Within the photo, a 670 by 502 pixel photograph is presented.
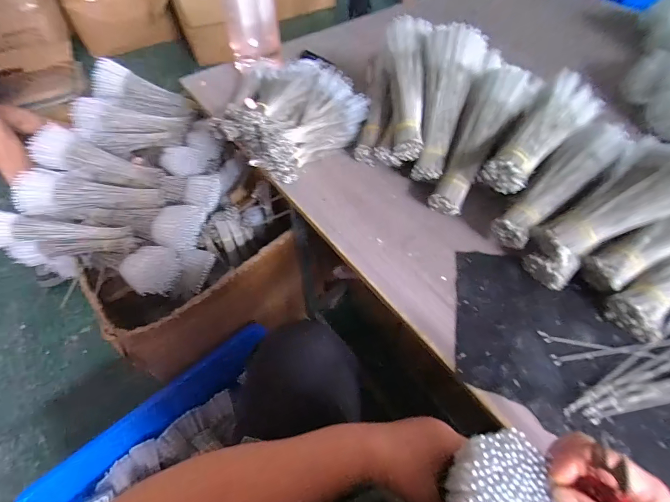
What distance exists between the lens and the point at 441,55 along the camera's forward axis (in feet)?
1.849

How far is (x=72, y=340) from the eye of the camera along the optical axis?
3.837 feet

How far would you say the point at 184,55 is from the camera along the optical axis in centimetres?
221.6

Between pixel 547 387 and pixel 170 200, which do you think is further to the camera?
pixel 170 200

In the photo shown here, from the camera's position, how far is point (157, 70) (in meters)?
2.268

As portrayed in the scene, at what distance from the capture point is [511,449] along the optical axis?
273mm

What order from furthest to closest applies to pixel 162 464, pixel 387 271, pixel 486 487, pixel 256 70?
pixel 162 464, pixel 256 70, pixel 387 271, pixel 486 487

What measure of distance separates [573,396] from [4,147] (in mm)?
1494

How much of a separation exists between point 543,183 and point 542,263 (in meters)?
0.120

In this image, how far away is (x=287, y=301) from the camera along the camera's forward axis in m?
1.069

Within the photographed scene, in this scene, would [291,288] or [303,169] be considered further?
[291,288]

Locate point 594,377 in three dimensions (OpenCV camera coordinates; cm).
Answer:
(31.2, 15.3, 42.7)

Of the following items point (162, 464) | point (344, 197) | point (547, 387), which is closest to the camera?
point (547, 387)

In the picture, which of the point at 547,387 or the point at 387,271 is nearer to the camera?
the point at 547,387

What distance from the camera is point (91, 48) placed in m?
2.230

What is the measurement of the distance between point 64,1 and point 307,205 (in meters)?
2.482

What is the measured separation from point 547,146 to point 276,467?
0.530m

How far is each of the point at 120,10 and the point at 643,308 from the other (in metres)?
2.856

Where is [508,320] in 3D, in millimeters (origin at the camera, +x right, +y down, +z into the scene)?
(231, 93, 473)

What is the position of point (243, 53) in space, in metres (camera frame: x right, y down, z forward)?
(-0.205, -0.443, 0.796)

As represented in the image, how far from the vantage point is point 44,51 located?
1.680m

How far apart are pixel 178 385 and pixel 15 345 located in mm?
702

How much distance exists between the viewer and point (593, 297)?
47.6 cm
